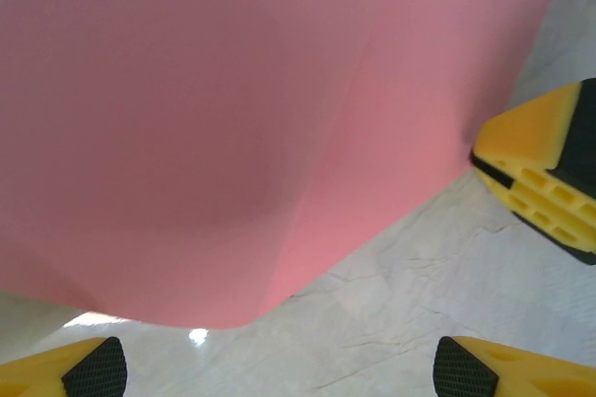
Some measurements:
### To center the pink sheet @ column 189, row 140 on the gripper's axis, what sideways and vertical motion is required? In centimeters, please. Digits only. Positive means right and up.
[-2.5, 4.3]

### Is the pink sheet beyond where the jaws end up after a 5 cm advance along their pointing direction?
No.

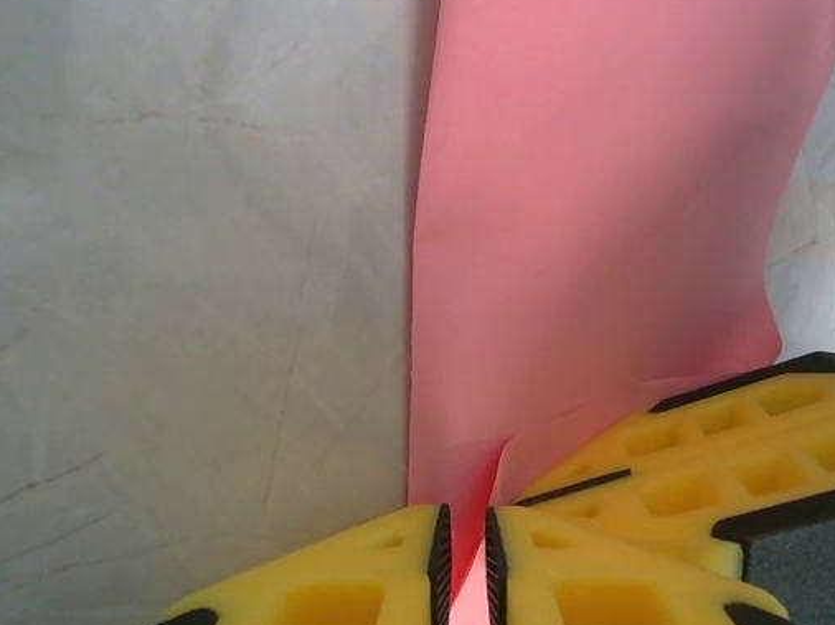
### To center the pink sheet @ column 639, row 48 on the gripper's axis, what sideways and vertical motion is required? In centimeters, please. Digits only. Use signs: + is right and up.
[2.6, 6.3]

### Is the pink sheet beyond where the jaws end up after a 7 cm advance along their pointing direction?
No.

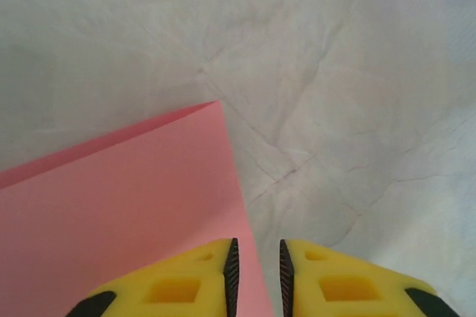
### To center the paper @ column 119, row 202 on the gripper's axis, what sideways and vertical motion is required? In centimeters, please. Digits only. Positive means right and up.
[-4.0, 1.3]

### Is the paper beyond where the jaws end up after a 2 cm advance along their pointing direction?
No.

